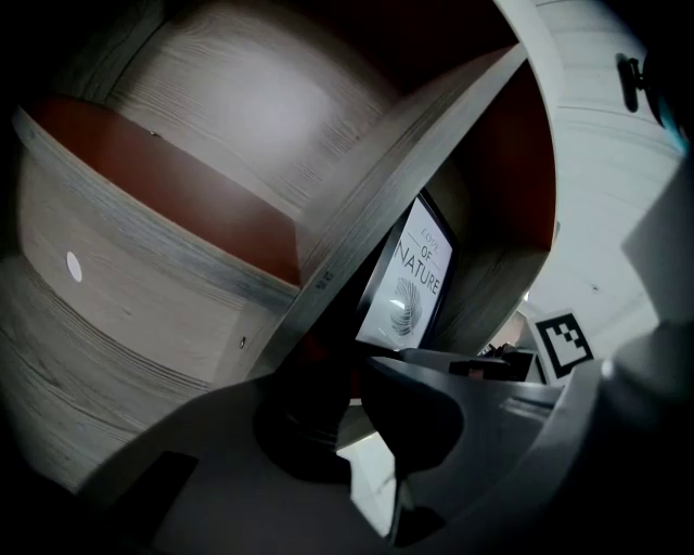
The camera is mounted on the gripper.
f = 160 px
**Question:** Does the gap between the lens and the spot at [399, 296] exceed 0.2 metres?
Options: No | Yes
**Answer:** No

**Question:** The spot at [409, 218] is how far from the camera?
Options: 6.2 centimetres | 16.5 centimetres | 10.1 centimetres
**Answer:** 16.5 centimetres

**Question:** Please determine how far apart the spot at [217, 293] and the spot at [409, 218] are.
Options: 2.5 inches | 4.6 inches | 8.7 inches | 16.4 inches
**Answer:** 8.7 inches

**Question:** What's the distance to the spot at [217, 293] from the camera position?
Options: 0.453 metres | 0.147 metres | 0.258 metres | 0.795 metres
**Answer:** 0.147 metres

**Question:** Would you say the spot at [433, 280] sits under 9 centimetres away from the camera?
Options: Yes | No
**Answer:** No

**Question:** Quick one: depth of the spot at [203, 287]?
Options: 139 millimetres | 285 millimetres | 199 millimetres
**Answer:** 139 millimetres

